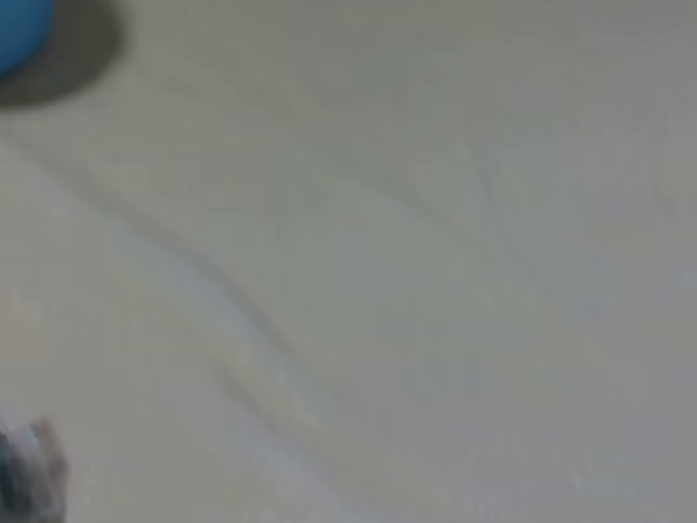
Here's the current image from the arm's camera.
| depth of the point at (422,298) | 46 centimeters. |
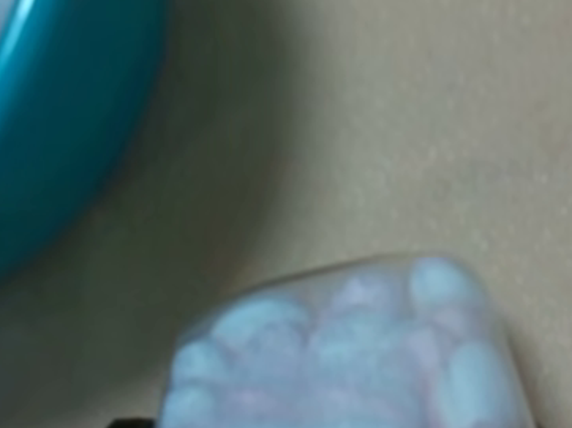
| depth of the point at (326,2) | 15 centimeters. |
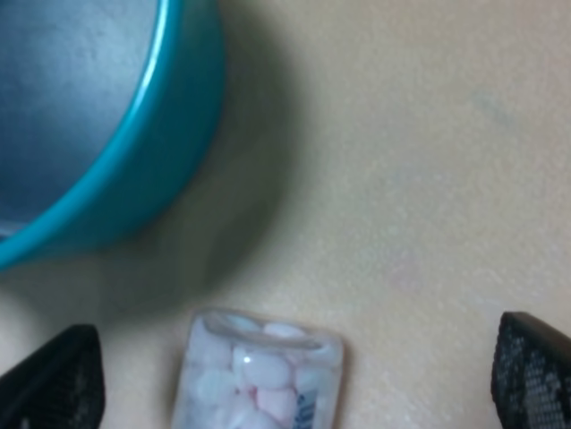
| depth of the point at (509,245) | 14 centimeters. |
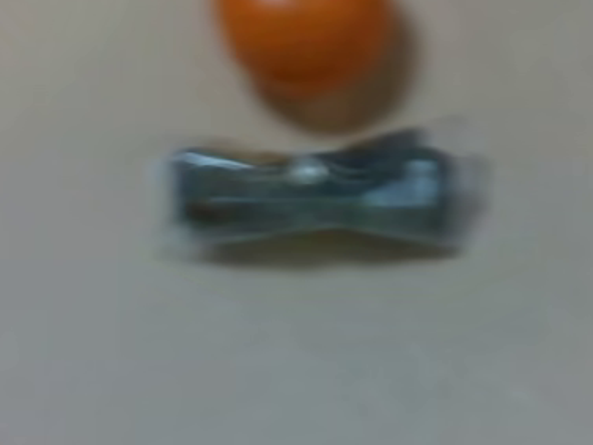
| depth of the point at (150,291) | 41 centimeters. |
